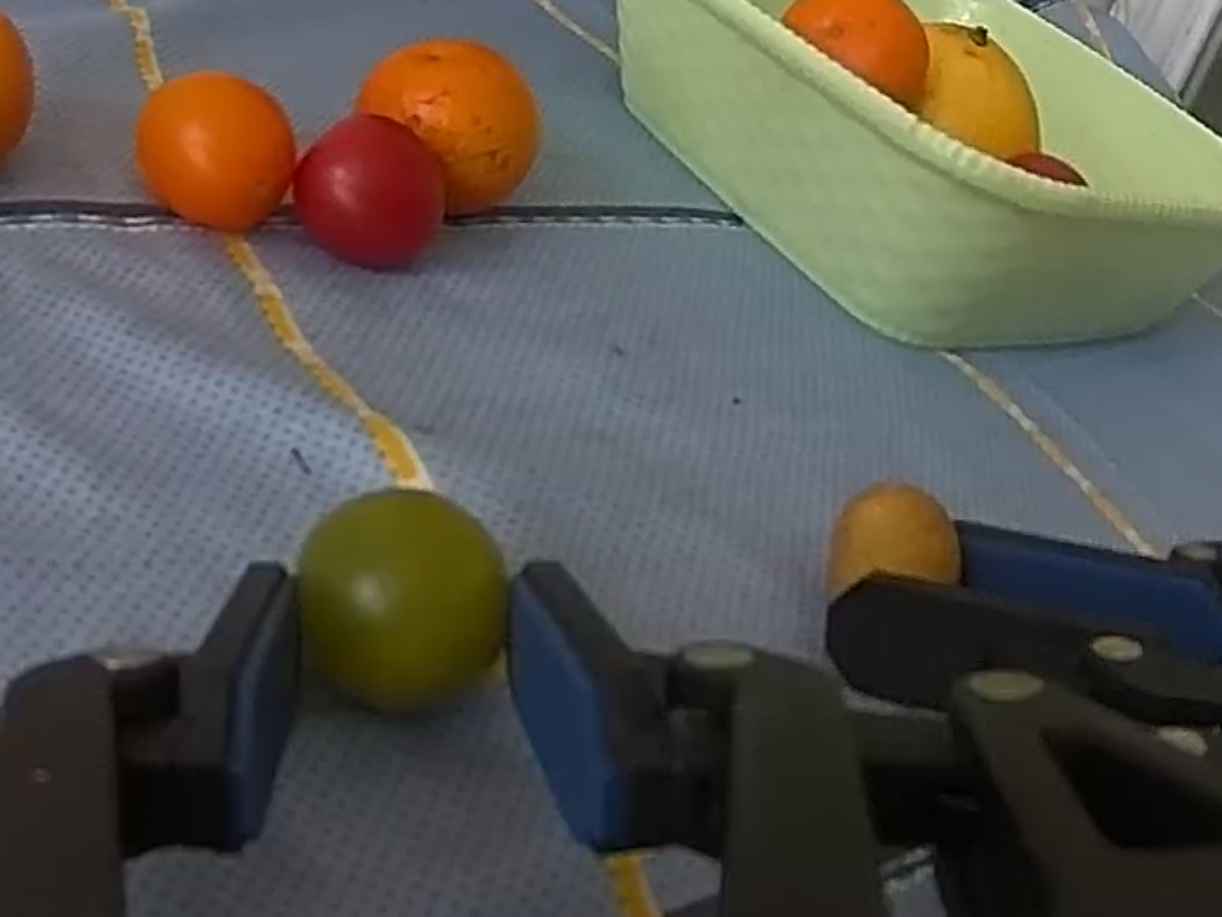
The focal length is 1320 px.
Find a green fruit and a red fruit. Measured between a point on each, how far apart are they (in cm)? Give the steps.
Green fruit: pixel (405, 578), depth ≈ 14.7 cm
Red fruit: pixel (366, 188), depth ≈ 24.1 cm
Difference in the image plane ≈ 5.2 cm
Depth difference = 24.1 − 14.7 = 9.4 cm
Total distance = √(difference in the image plane² + depth difference²) = √(5.2² + 9.4²) = 10.7 cm
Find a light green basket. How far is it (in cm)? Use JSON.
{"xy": [924, 235], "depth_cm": 26.5}
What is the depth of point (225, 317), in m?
0.224
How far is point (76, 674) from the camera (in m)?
0.101
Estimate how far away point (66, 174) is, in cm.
24.9
